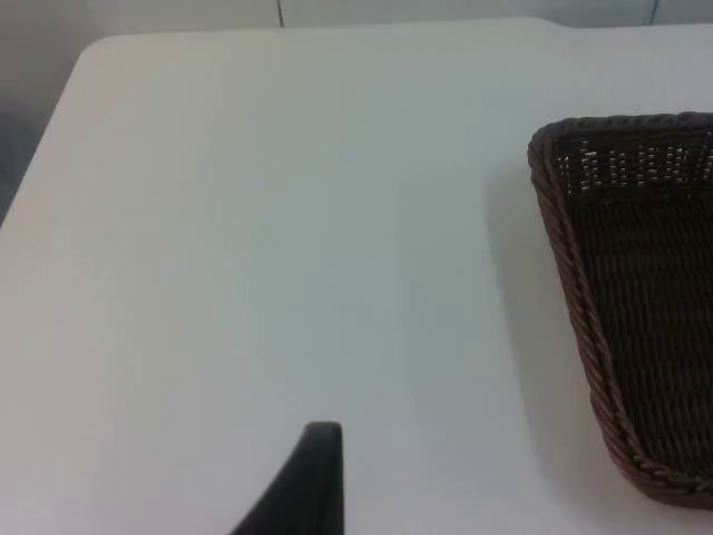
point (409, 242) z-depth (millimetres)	532
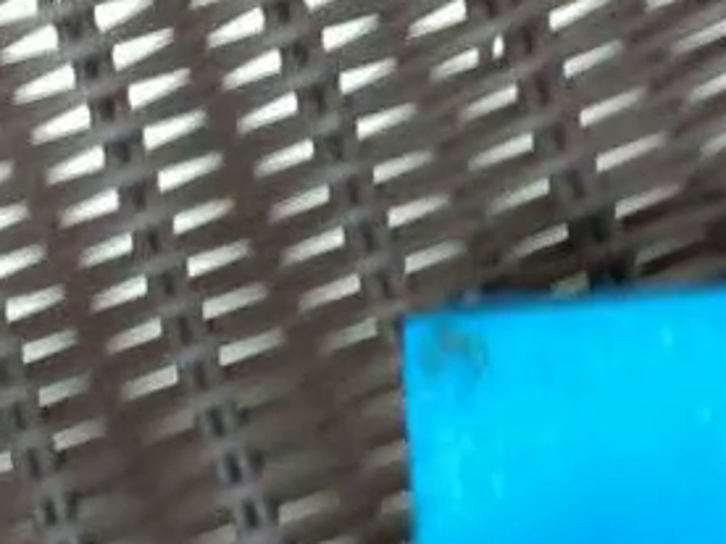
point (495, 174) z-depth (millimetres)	181
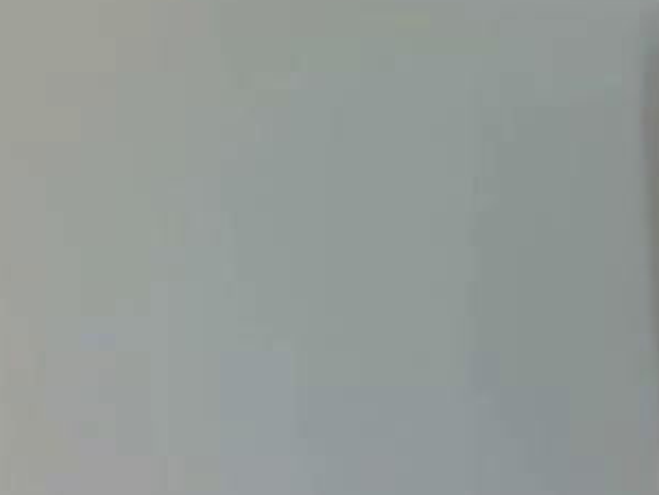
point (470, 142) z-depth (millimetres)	562
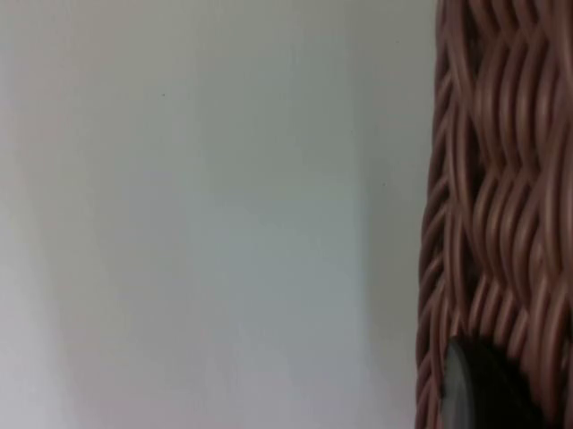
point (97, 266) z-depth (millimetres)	233
